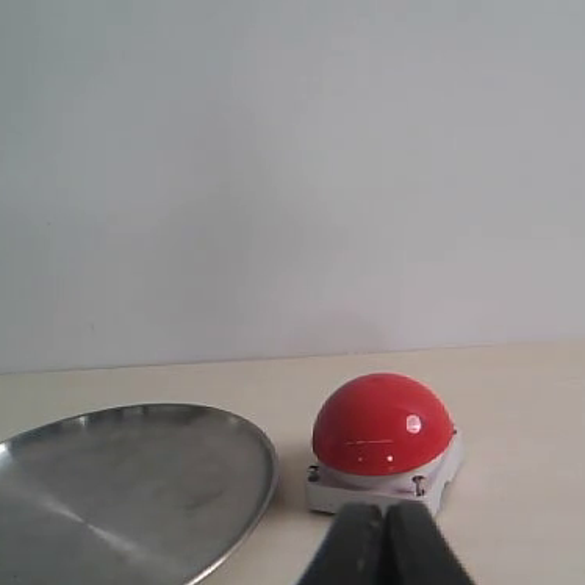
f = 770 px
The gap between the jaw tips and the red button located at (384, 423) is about 0.35 m.
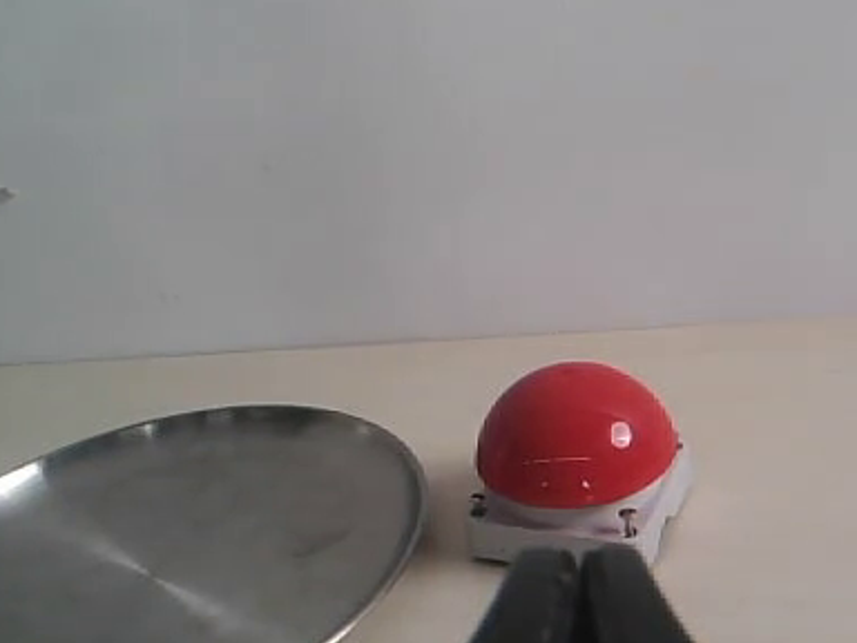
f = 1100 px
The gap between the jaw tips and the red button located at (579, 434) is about 0.35 m.
